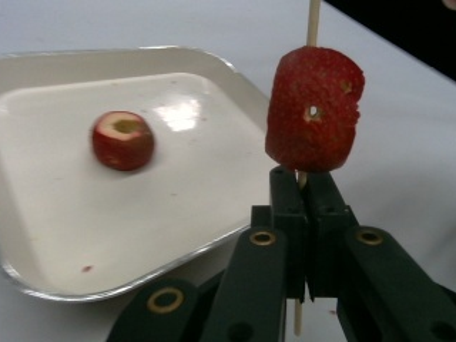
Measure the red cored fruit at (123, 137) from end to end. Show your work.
Real size ≈ 3.0 cm
Edge pixels: (123, 111), (123, 170)
Size in pixels = 170 − 111 = 59 px
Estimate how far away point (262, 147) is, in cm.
19.3
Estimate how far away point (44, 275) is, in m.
0.108
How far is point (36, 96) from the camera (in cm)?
17.0
